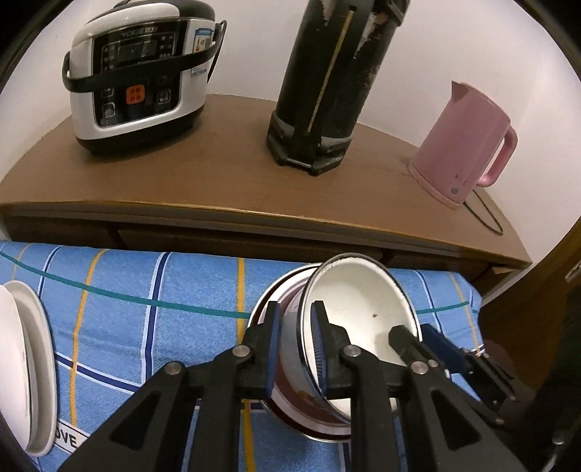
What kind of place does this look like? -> It looks like an indoor table setting with a wooden shelf against a pale wall behind it.
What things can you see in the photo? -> A cooker-like appliance, a tall dark container, a jug, dishes, a cloth and gripper fingers
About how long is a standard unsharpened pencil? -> A standard unsharpened pencil is about 19 centimetres long.
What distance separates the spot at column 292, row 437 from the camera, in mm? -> approximately 130 mm
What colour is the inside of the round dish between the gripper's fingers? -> White
